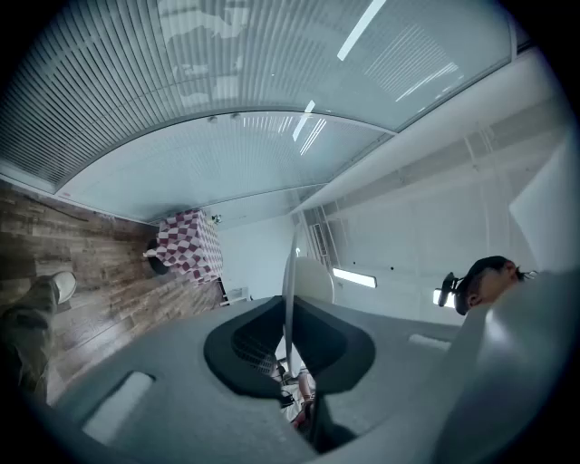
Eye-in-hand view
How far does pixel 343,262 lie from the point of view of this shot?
345.9 centimeters from the camera.

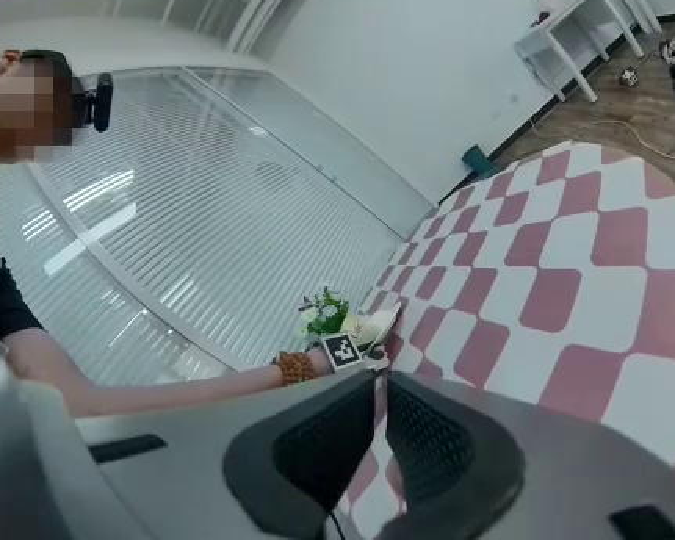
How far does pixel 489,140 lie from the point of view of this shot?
184.9 centimeters from the camera.

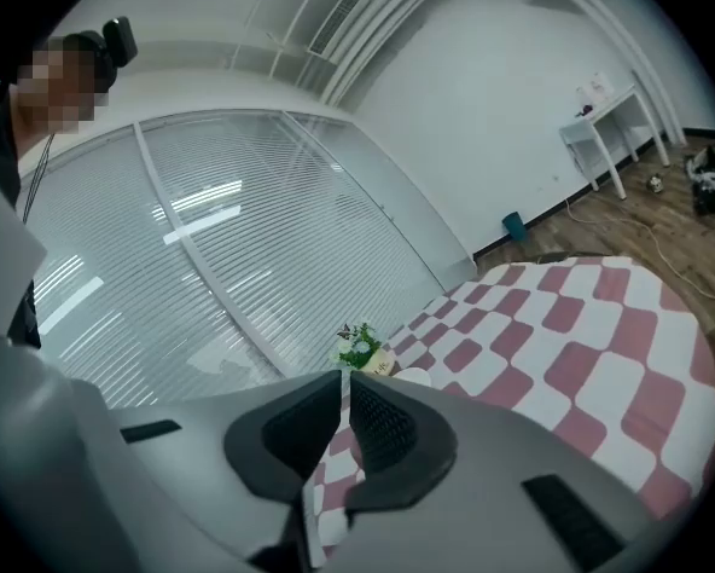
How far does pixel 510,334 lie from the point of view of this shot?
28.6 centimeters from the camera.

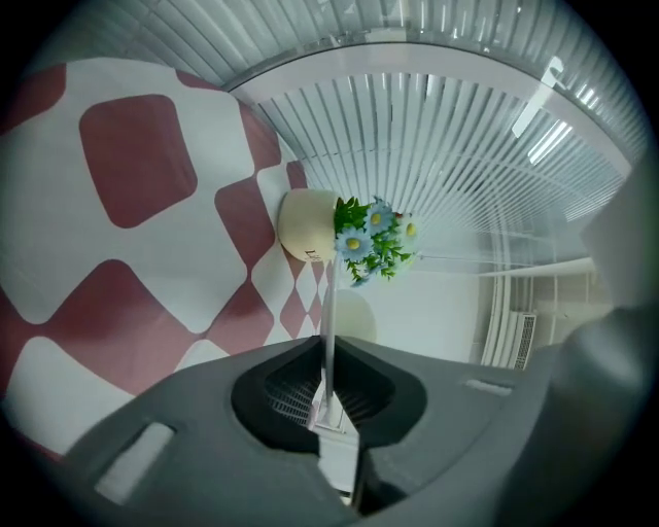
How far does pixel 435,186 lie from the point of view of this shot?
29.2 centimeters from the camera.

